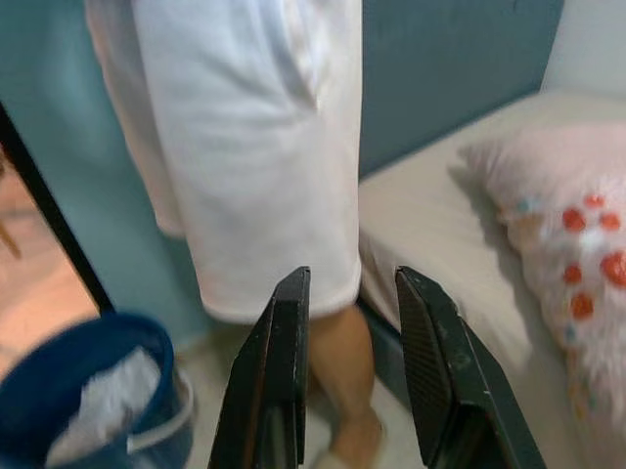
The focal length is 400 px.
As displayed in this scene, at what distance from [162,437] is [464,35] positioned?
0.995m

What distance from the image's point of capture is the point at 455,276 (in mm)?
610

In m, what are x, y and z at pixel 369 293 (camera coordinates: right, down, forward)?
(0.105, 0.121, 0.760)

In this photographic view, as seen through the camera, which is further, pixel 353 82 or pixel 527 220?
pixel 527 220

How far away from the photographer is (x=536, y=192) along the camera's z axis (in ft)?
1.797

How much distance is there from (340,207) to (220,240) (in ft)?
0.415

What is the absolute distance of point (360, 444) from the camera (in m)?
0.740

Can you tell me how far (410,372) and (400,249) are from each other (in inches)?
23.73

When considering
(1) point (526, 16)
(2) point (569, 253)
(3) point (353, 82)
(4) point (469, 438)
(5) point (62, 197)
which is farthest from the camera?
(1) point (526, 16)

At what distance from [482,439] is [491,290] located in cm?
56.2

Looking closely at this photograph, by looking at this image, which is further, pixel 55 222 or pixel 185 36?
pixel 55 222

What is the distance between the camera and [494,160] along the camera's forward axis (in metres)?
0.678

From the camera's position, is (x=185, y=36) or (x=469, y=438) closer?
(x=469, y=438)

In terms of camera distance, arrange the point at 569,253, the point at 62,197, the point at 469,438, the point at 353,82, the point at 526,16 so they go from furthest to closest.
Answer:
the point at 526,16 > the point at 62,197 > the point at 569,253 > the point at 353,82 > the point at 469,438

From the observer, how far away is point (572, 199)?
492mm

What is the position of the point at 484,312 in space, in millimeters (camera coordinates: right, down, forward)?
(236, 114, 550)

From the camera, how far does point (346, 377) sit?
0.623 m

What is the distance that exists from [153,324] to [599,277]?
723 mm

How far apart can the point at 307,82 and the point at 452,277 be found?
15.93 inches

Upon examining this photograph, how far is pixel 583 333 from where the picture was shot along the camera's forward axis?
1.329 feet

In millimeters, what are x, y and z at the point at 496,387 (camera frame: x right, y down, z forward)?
(32, 28, 70)

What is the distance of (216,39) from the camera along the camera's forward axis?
0.295 m

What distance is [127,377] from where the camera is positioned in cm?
80.2
